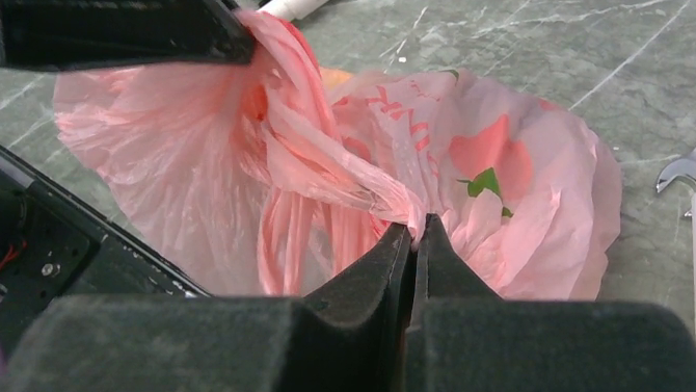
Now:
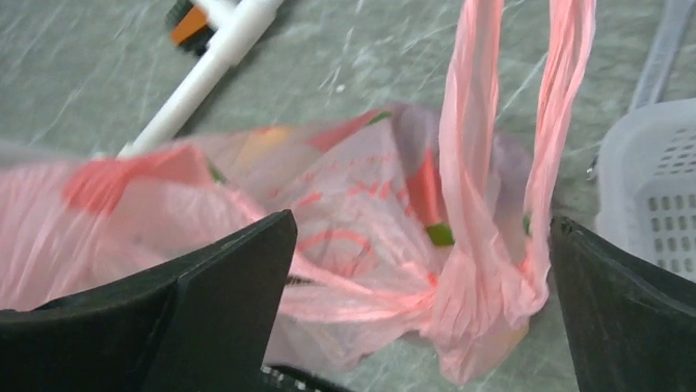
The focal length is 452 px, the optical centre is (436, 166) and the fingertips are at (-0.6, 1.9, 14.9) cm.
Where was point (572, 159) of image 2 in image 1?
[640, 168]
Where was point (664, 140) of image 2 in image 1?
out of view
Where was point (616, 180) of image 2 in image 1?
out of view
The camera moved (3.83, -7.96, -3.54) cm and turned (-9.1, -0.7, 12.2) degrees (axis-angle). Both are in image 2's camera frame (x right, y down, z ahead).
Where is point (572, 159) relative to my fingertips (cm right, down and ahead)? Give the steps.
Match in image 1: (640, 168)
Lens distortion: small
Without the rotation = (640, 168) rotated by (9.1, 0.7, -12.2) degrees = (639, 51)
Parallax in y = 51 - 159 = -108 px
Pixels from centre = 51 - 166 = -115 px
Depth = (focal length * move down - pixels from centre * move ahead) / parallax = (452 * (-7.96) - (-115) * (-3.54)) / (-108) = (-3597.92 - 407.1) / (-108) = -4005.02 / (-108) = 37.1 cm
Right of the camera = (x - centre x) * depth / focal length = (572 - 436) * 37.1 / 452 = 11.2 cm
Down from the camera = (y - centre y) * depth / focal length = (159 - 166) * 37.1 / 452 = -0.6 cm
Offset = (right, down, depth) - fingertips = (11.2, -0.6, 37.1) - (-0.6, 1.9, 14.9) = (11.8, -2.5, 22.2) cm
Between the fingers? no
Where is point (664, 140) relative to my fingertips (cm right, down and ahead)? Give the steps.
Match in image 1: out of view, so can't triangulate
Estimated depth ≈ 28.2 cm
Right of the camera = (x - centre x) * depth / focal length = (664 - 436) * 28.2 / 452 = 14.2 cm
Down from the camera = (y - centre y) * depth / focal length = (140 - 166) * 28.2 / 452 = -1.6 cm
Offset = (right, down, depth) - fingertips = (14.2, -1.6, 28.2) - (-0.6, 1.9, 14.9) = (14.8, -3.5, 13.3) cm
Between the fingers? no
